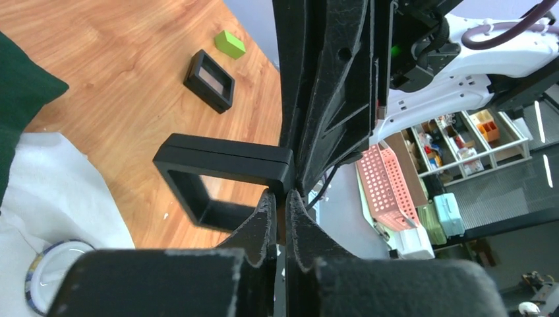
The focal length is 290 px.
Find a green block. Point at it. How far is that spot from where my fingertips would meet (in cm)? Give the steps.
Where the fingertips would meet: pixel (281, 194), depth ≈ 14.9 cm
Green block: pixel (229, 44), depth ≈ 48.6 cm
Forward = object depth − fingertip depth = 48.6 − 14.9 = 33.7 cm
Right of the fingertips ≈ -9.3 cm
Down from the fingertips ≈ -21.7 cm
Distance = √(forward² + right² + down²) = √(33.7² + (-9.3)² + (-21.7)²) = 41.1 cm
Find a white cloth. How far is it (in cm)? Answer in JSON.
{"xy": [59, 191], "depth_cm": 18.4}
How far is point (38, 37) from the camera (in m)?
0.243
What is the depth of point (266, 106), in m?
0.551
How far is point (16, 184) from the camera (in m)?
0.167
